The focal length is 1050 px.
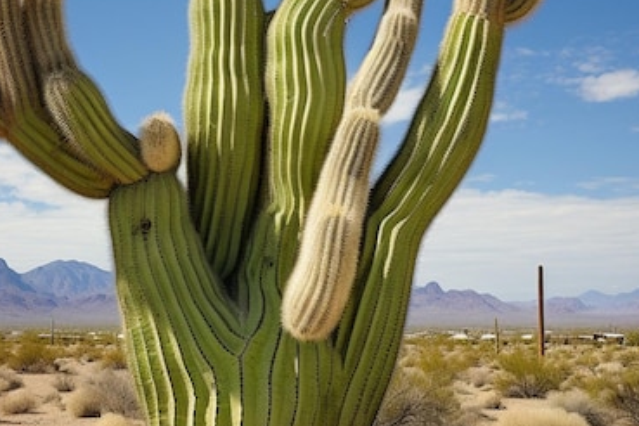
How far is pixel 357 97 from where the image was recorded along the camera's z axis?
9.00 metres

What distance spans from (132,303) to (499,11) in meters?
4.16

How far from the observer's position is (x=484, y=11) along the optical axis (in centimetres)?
937

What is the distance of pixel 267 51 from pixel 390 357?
295 centimetres

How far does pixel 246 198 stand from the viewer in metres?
9.48

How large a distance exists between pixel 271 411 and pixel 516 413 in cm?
718

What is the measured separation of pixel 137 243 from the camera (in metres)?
8.90

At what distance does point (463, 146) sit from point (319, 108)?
1.30 m

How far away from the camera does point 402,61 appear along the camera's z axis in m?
9.24

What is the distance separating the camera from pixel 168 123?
352 inches

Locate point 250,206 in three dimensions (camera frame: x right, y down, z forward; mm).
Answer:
(-632, -56, 9535)

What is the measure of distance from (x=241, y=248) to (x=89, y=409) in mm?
10614

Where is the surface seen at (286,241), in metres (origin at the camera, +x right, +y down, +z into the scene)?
(-0.28, 0.24, 9.03)

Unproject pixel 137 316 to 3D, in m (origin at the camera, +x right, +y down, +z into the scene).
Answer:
(-1.53, 0.87, 8.80)

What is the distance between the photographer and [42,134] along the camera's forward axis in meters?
8.86

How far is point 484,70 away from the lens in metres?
9.36

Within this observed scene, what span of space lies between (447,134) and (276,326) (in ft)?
7.36

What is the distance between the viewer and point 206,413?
8630mm
